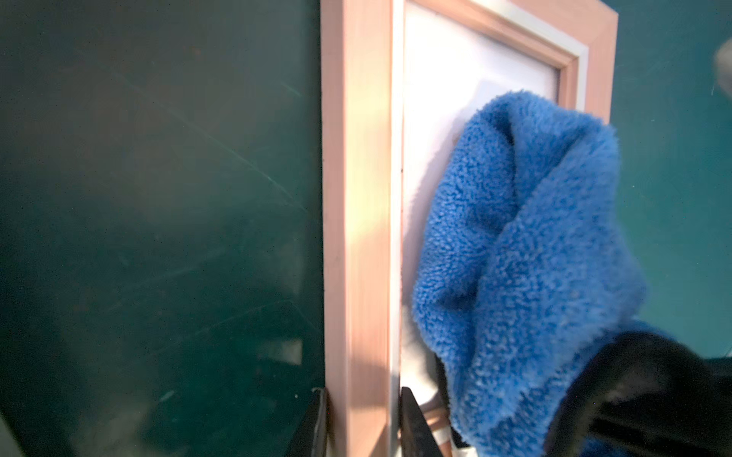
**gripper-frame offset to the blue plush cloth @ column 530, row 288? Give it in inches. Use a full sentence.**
In gripper coordinates, the offset from the fingertips to the blue plush cloth @ column 530, row 288 is 1.8 in to the right, 1.7 in up and 0.2 in back.

